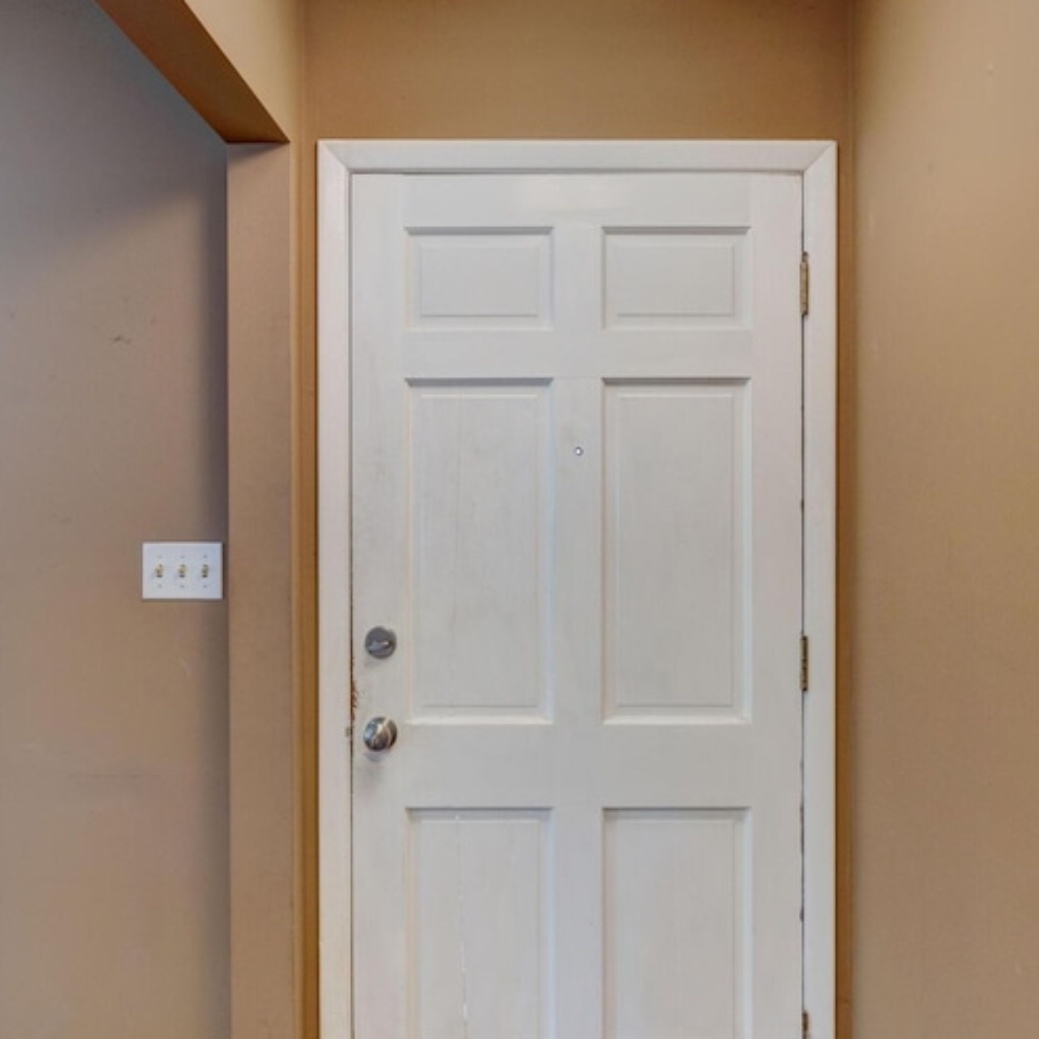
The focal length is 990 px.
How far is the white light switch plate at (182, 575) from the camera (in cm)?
187.4
